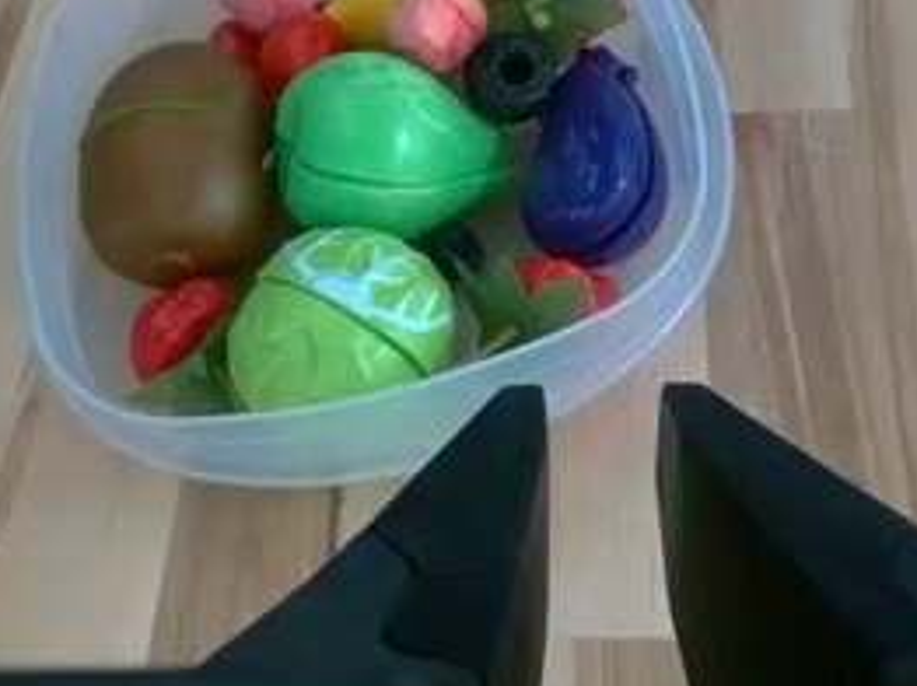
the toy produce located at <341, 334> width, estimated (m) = 0.05
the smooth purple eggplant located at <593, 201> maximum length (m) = 0.05
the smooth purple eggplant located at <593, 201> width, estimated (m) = 0.03
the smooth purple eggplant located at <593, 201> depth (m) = 0.28
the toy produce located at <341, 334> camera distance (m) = 0.25
